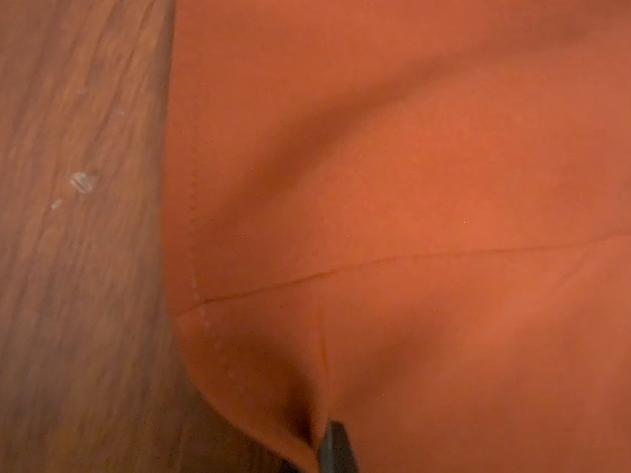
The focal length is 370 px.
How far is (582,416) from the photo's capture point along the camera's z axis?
0.377ft

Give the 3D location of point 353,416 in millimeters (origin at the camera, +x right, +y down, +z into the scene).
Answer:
(11, 47, 106)

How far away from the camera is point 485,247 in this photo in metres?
0.11

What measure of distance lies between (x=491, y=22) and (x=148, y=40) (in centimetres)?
11.2

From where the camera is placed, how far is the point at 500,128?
12.0cm

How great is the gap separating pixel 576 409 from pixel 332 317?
0.08m

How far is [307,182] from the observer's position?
0.347 feet

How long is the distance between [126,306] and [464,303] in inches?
3.64

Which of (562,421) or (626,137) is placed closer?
(562,421)

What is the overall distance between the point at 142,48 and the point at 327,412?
0.11 metres

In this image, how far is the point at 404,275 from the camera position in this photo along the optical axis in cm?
10.8

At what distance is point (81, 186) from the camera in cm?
9.6

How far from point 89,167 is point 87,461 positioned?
0.218ft

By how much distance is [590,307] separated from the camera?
0.395 ft

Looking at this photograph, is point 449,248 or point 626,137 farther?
point 626,137

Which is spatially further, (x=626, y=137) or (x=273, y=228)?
(x=626, y=137)

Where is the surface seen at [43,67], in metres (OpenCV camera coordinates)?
(-0.071, -0.041, 0.097)

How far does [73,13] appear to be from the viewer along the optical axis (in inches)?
3.96

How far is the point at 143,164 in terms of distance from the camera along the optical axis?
101 mm

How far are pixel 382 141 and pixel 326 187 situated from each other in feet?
0.07

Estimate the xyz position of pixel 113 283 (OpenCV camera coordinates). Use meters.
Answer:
(-0.051, 0.011, 0.096)
